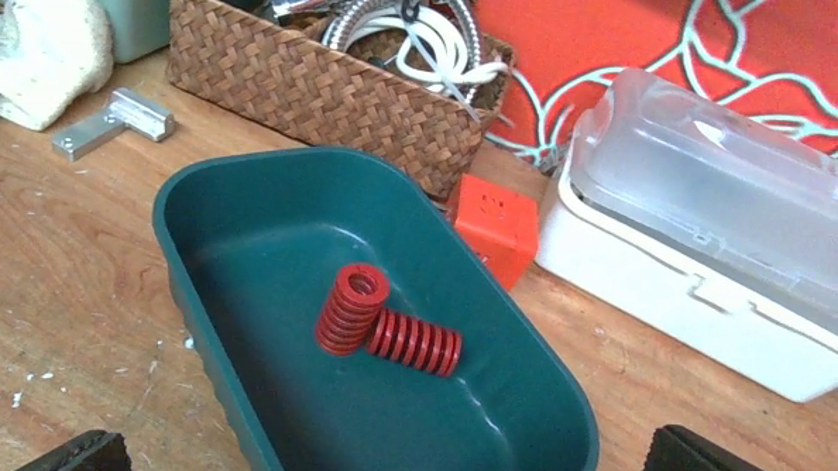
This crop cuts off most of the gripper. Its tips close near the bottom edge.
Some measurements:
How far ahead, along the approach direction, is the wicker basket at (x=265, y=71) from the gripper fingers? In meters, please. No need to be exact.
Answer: 0.36 m.
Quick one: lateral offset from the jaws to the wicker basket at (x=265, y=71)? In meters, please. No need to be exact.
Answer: Left 0.10 m.
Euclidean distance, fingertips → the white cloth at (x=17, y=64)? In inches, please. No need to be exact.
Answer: 16 in.
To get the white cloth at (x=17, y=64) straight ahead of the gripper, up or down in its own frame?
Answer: Up.
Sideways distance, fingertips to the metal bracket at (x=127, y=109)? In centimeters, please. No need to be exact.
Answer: Left 19 cm.
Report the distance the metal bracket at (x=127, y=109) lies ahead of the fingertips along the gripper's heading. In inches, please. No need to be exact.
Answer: 13 in.
